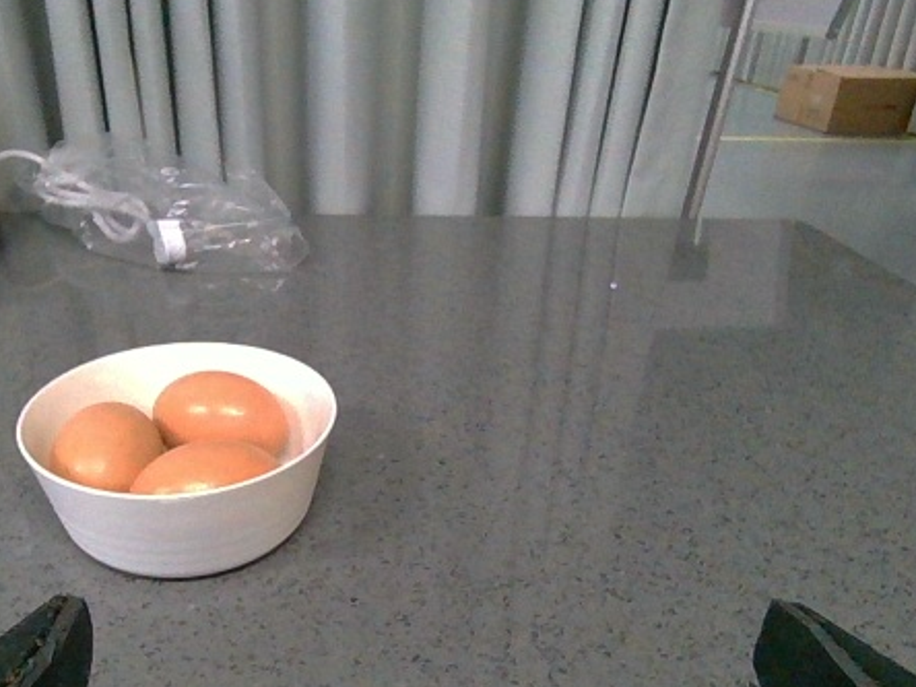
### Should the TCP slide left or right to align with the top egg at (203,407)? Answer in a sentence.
To bring the tool in line with the top egg at (203,407), nudge it left.

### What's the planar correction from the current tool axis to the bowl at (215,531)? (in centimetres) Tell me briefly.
Shift 5 cm to the left and 9 cm down.

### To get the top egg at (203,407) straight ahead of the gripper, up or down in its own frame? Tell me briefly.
Move the gripper down.

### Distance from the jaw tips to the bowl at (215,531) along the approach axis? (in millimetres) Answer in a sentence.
The approach depth from the fingertips to the bowl at (215,531) is about 146 mm.

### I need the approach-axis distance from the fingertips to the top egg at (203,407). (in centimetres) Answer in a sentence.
The remaining forward travel before the fingers are even with the top egg at (203,407) is 22 cm.

